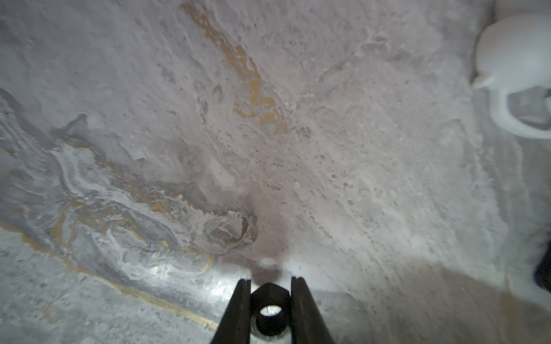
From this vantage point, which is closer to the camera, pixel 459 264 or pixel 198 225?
pixel 198 225

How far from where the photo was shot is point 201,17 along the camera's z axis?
0.089 metres

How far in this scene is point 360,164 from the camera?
0.347ft

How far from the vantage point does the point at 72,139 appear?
9.0 cm

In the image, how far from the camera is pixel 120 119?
0.091 meters

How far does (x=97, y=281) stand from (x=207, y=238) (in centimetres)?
6.0

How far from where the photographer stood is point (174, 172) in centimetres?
9.6

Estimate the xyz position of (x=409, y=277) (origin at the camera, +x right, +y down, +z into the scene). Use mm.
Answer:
(86, 59, 119)

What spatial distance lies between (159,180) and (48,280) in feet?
0.244

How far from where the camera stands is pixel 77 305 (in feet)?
0.329

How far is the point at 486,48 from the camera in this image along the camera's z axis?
9.9 cm

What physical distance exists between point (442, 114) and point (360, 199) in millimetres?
63

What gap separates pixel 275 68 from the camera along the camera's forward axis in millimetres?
95

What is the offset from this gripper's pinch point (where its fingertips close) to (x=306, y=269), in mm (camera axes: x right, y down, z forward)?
(20, 0, 16)

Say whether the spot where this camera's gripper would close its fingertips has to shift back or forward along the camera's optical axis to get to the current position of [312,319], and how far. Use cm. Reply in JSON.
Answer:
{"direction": "back", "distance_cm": 3.1}

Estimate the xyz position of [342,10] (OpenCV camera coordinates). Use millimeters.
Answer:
(35, -76, 94)

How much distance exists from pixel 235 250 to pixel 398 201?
0.096 metres

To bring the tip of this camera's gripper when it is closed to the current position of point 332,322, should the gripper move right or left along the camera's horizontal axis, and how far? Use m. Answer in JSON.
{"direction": "right", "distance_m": 0.038}

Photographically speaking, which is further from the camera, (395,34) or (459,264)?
(459,264)

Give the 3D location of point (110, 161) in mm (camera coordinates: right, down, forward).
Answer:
(-77, -6, 93)

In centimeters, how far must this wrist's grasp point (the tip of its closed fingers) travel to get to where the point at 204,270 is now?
3.7

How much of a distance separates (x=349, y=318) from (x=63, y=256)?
161 mm

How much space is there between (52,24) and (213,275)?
0.131 meters

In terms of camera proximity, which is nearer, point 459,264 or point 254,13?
point 254,13

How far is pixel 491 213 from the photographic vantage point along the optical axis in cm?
11.9
